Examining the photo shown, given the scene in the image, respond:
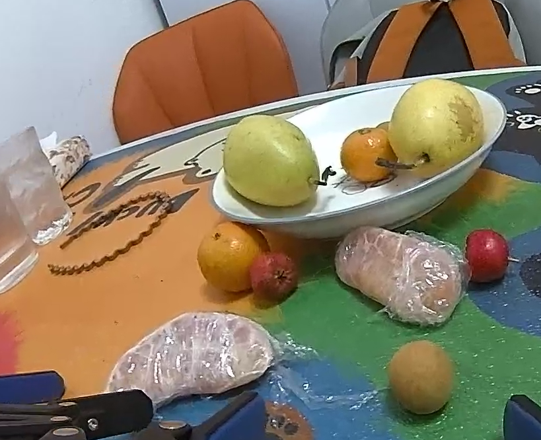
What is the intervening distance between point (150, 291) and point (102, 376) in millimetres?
79

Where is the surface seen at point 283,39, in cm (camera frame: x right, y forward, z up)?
(1.6, 123.5, 47.2)

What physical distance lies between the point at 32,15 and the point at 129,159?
63.7 centimetres

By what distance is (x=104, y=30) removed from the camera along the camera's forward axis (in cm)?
121.5

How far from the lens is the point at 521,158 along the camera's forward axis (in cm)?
30.8

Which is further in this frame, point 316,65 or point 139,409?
point 316,65

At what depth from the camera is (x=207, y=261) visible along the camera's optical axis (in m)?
0.288

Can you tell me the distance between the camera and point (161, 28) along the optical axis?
1386 mm

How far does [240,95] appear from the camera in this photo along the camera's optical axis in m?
1.227

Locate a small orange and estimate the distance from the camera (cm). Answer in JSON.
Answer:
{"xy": [366, 154], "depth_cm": 32.2}

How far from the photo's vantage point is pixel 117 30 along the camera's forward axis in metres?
1.251

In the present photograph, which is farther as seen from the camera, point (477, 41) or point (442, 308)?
point (477, 41)

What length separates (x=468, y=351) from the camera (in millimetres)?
190

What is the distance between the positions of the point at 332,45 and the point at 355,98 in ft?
1.914

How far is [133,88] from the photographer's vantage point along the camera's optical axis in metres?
1.239

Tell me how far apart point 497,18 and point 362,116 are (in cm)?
46.5

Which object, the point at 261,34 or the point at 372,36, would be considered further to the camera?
the point at 261,34

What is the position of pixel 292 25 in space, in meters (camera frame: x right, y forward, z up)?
(0.038, 1.209, 0.503)

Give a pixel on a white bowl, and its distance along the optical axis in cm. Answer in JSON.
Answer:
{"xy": [462, 177], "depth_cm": 25.7}

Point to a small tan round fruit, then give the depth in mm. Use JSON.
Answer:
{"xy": [421, 376], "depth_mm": 168}
